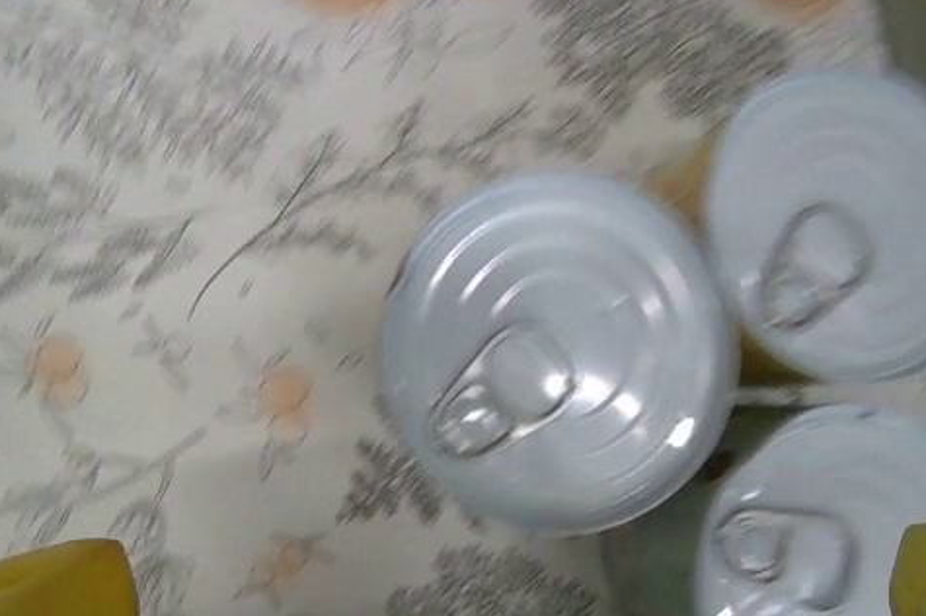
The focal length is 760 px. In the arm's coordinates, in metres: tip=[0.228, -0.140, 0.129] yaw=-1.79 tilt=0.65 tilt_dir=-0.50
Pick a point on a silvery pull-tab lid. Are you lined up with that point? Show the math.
Silvery pull-tab lid: pixel (562, 359)
Spot straight below the gripper: (424, 489)
Offset right in the image: about 0.022 m
Offset up in the image: about 0.030 m
Image right, in the arm's axes = (cos(yaw), sin(yaw)) = (cos(-1.79), sin(-1.79)) = (-0.217, -0.976)
Image up, in the arm's axes = (-sin(yaw), cos(yaw)) = (0.976, -0.217)
Move = offset right * image right + offset up * image up = 0.022 * (-0.217, -0.976) + 0.030 * (0.976, -0.217) = (0.025, -0.028) m
New position = tip + move = (0.228, -0.140) + (0.025, -0.028) = (0.253, -0.168) m
Length of the move = sqrt(0.025^2 + (-0.028)^2) = 0.038 m
Lined up (within 0.02 m)? 0.038 >= 0.02, so no
